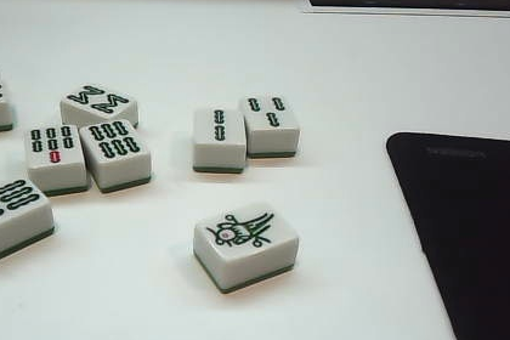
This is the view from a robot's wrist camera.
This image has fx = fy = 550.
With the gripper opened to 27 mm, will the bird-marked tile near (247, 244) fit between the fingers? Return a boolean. False
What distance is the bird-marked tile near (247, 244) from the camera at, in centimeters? Its depth is about 26.2 cm.
